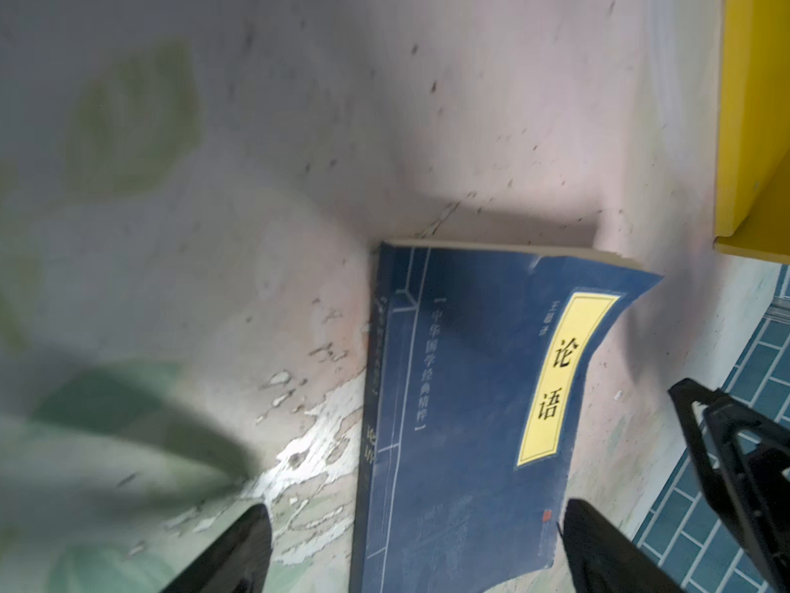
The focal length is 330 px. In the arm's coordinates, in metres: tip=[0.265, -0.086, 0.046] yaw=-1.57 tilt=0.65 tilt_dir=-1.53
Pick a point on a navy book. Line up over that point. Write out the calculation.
Navy book: at (493, 319)
Going straight down, the gripper lands at: (362, 451)
Gap right in the picture ≈ 0.052 m
Gap up in the picture ≈ 0.036 m
Picture right, in the arm's axes = (cos(yaw), sin(yaw)) = (cos(-1.57), sin(-1.57)) = (0.001, -1.000)
Picture up, in the arm's axes = (-sin(yaw), cos(yaw)) = (1.000, 0.001)
Move = gap right × picture right + gap up × picture up = 0.052 × (0.001, -1.000) + 0.036 × (1.000, 0.001) = (0.036, -0.052) m
New position = tip + move = (0.265, -0.086) + (0.036, -0.052) = (0.301, -0.138) m
Length of the move = √(0.036² + (-0.052)²) = 0.063 m
Lined up already (within 0.02 m)? 0.063 ≥ 0.02, so no
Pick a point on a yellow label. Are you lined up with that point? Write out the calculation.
Yellow label: at (588, 305)
Going straight down, the gripper lands at: (362, 451)
Gap right in the picture ≈ 0.109 m
Gap up in the picture ≈ 0.029 m
Picture right, in the arm's axes = (cos(yaw), sin(yaw)) = (cos(-1.57), sin(-1.57)) = (0.001, -1.000)
Picture up, in the arm's axes = (-sin(yaw), cos(yaw)) = (1.000, 0.001)
Move = gap right × picture right + gap up × picture up = 0.109 × (0.001, -1.000) + 0.029 × (1.000, 0.001) = (0.029, -0.109) m
New position = tip + move = (0.265, -0.086) + (0.029, -0.109) = (0.294, -0.195) m
Length of the move = √(0.029² + (-0.109)²) = 0.113 m
Lined up (within 0.02 m)? 0.113 ≥ 0.02, so no
